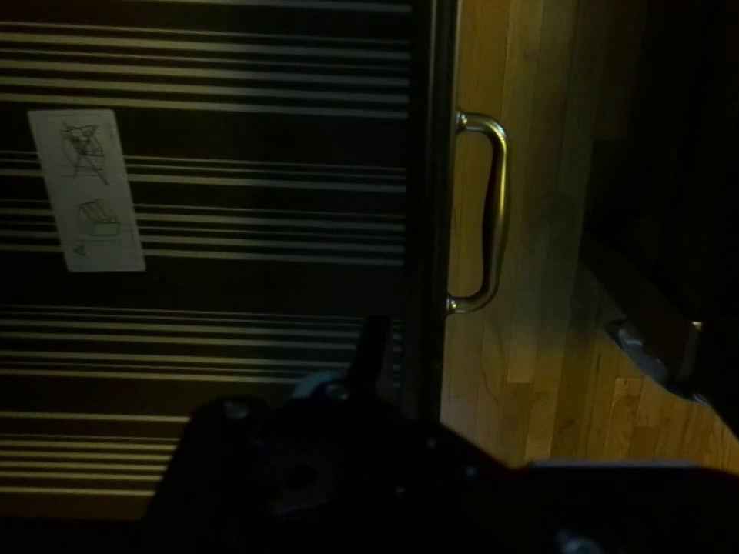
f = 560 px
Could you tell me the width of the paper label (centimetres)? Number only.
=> 4.9
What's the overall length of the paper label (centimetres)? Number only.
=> 9.6
